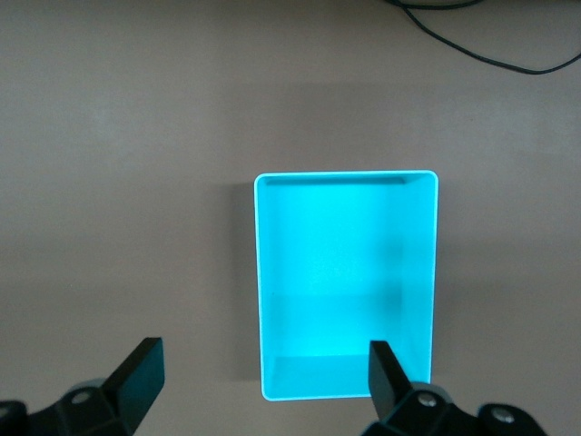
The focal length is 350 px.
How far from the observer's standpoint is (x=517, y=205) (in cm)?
56.0

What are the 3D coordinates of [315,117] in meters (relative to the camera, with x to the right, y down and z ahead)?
(0.035, -0.156, 0.538)

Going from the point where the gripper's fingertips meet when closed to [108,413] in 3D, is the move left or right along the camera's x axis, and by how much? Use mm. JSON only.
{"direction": "left", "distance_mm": 44}

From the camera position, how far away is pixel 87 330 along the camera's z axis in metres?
0.58

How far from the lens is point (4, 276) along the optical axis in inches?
22.12

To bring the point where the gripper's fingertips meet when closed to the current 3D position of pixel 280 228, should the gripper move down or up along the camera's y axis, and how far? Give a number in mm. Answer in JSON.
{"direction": "up", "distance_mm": 46}

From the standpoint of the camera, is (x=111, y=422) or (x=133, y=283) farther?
(x=133, y=283)

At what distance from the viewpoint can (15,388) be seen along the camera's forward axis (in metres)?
0.59

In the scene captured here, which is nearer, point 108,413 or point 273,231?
point 108,413

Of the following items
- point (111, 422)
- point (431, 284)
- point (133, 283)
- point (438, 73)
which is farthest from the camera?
point (133, 283)

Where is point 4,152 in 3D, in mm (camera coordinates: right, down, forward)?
(-445, -104, 537)

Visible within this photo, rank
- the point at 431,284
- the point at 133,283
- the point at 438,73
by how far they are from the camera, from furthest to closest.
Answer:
the point at 133,283
the point at 438,73
the point at 431,284

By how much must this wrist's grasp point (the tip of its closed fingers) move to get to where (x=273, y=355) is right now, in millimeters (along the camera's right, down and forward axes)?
(-20, 161, 404)

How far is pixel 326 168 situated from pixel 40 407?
624 mm

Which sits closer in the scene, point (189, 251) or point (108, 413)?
point (108, 413)

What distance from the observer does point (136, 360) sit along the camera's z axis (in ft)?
0.42

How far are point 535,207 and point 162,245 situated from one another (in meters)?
0.60

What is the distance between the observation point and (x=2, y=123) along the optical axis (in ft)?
1.74

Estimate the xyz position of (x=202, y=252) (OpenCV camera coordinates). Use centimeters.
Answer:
(-14.4, 5.4, 56.2)

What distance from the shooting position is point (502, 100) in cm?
53.9

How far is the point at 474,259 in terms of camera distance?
57.1 cm

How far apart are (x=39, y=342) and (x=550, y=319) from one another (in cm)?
85.6

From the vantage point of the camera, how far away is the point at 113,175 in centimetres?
54.4

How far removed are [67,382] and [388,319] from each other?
54.9cm

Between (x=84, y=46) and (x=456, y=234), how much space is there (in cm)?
64.1

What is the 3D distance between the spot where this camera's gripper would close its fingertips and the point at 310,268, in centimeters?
40.1

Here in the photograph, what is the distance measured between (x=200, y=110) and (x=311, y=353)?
428mm
